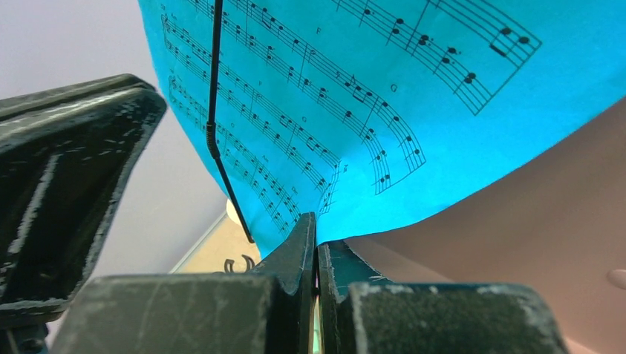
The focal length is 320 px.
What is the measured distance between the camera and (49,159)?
99mm

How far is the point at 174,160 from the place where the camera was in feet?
2.361

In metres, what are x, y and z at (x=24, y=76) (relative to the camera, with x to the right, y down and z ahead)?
(-0.415, -0.145, 0.469)

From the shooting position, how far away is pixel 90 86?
10.9 cm

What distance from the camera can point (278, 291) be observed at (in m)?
0.037

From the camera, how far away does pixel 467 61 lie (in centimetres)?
8.3

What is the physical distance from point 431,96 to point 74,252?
13.2 cm

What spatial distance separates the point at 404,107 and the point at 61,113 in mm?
106

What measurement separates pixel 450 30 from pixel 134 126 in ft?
0.348

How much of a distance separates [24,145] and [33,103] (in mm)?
15

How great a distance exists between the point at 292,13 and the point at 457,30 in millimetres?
62

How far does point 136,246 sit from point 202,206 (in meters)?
0.182

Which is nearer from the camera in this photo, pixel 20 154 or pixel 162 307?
pixel 162 307

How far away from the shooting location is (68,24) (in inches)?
19.71

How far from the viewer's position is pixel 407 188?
0.355 feet

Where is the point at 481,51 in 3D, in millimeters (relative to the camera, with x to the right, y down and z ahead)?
(42, -31, 80)

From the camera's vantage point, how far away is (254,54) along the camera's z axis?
0.143 metres

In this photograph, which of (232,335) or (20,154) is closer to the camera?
(232,335)

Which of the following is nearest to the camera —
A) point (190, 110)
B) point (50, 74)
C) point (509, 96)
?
point (509, 96)

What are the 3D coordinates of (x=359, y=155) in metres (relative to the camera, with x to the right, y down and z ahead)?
(0.018, -0.009, 0.129)

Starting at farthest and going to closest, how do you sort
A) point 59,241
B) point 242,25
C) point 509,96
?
1. point 242,25
2. point 59,241
3. point 509,96

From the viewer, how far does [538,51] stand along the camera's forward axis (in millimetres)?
70

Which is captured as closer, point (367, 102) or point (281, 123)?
point (367, 102)
